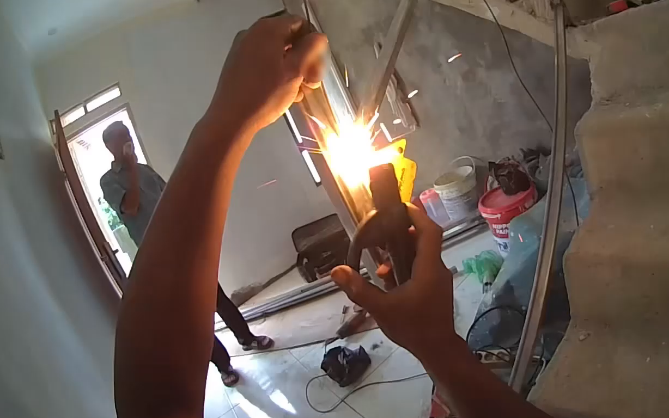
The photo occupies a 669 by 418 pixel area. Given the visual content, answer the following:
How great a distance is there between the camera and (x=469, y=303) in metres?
1.533

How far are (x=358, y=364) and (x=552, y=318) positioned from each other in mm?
914

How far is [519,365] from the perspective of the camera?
1.819ft

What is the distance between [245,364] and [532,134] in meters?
2.348

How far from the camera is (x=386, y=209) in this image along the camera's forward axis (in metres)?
0.324

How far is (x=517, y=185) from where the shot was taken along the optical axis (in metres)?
1.479

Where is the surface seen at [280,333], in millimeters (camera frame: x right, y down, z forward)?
(-404, 876, 2234)

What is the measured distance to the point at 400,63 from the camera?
7.622 feet

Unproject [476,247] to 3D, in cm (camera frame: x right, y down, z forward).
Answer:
(87.9, 25.8, 197.0)

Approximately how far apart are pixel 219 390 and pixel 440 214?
203.3 cm

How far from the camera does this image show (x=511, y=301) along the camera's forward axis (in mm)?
1156

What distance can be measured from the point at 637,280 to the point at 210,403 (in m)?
2.180

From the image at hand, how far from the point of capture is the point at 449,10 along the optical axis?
71.68 inches

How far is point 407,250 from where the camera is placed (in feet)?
1.082

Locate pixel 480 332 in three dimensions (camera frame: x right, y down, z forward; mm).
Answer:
(582, 534, 1238)

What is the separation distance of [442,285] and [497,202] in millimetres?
1424

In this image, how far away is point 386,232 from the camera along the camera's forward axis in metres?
0.325

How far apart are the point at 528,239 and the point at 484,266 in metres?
0.579
